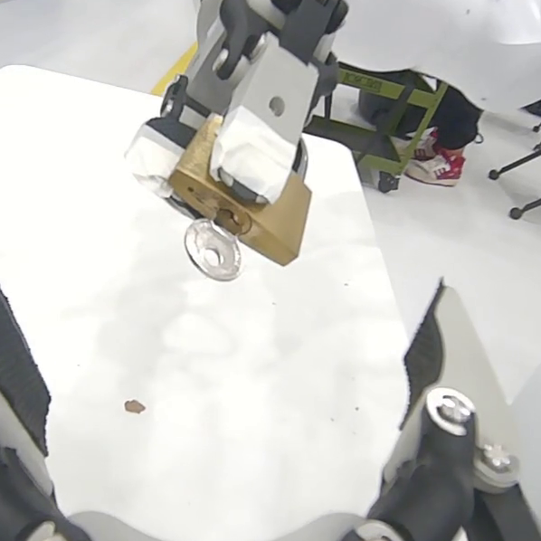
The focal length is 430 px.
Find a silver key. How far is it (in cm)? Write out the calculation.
Pixel: (213, 251)
Endpoints: (186, 232), (240, 270)
Span in pixels = √((240 − 186)² + (270 − 232)²) = 66 px
Physical span ≈ 1.8 cm
Depth = focal length × physical span / span in pixels = 430 × 1.8 / 66 = 11.7 cm
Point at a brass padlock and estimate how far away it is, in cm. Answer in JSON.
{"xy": [261, 213], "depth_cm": 12.6}
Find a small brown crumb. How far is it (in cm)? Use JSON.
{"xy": [137, 409], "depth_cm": 30.6}
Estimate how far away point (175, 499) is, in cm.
26.4
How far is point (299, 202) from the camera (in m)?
0.141
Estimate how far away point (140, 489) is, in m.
0.265
